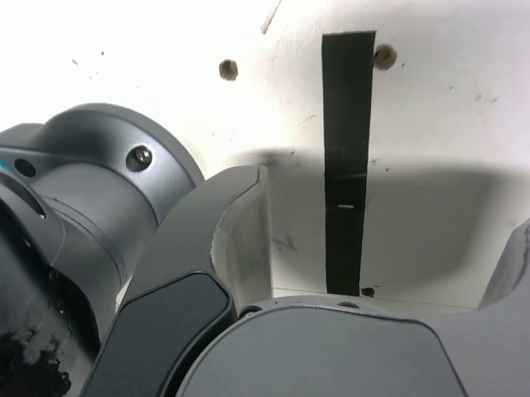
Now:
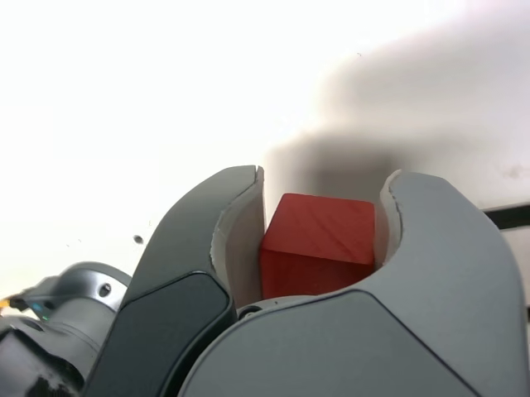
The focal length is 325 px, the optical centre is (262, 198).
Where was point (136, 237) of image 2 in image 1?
[224, 64]
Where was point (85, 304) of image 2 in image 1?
[100, 178]
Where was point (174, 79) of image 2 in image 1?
out of view
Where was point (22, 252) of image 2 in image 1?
out of view
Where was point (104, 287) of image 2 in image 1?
[137, 154]
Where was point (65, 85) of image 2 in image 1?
out of view
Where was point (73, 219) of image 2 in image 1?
[97, 0]
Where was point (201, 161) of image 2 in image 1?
out of view
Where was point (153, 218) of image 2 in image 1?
[279, 23]
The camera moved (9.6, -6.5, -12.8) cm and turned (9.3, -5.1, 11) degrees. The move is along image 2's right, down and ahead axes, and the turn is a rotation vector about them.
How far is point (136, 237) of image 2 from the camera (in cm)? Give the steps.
Match in image 1: (224, 64)
Lens distortion: small
With the camera's turn undone = (224, 64) rotated by (-9.3, 5.1, -11) degrees = (236, 129)
Parallax in y = 129 - 237 = -108 px
Pixels from centre = 129 - 198 = -69 px
Depth = (focal length * move down - pixels from centre * move ahead) / parallax = (325 * (-6.5) - (-69) * (-12.8)) / (-108) = (-2112.5 - 883.2) / (-108) = -2995.7 / (-108) = 27.7 cm
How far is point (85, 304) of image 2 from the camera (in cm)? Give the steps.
Match in image 1: (100, 178)
Lens distortion: small
With the camera's turn undone = (100, 178) rotated by (-9.3, 5.1, -11) degrees = (137, 258)
Parallax in x = 137 - 85 = 52 px
Pixels from centre = 137 - 262 = -125 px
Depth = (focal length * move right - pixels from centre * move ahead) / parallax = (325 * 9.6 - (-125) * (-12.8)) / 52 = (3120 - 1600) / 52 = 1520 / 52 = 29.2 cm
